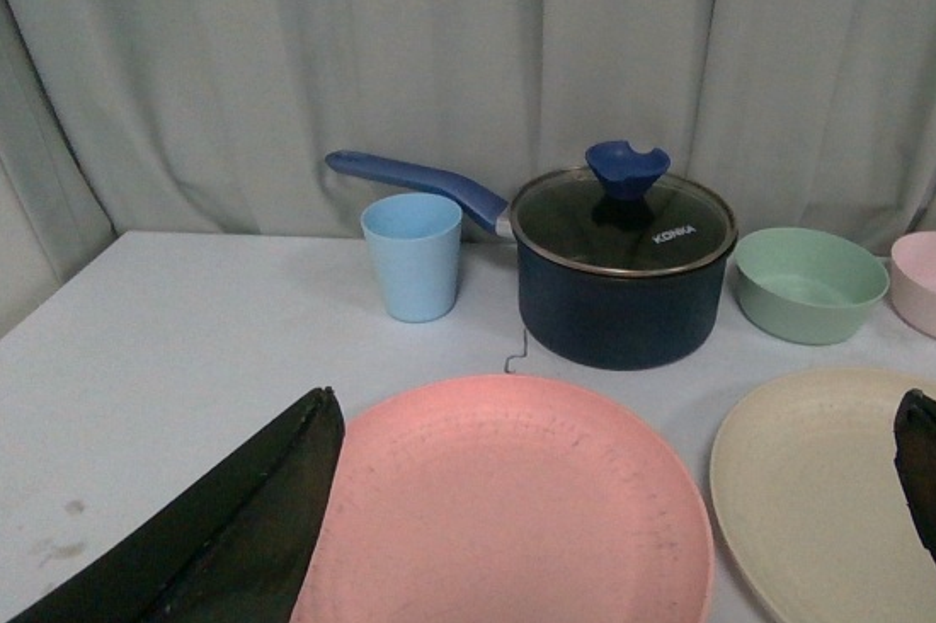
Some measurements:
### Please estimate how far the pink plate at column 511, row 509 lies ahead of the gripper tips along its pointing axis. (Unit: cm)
18.7 centimetres

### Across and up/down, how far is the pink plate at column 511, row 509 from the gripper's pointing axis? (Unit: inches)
1.0 inches left / 10.0 inches down

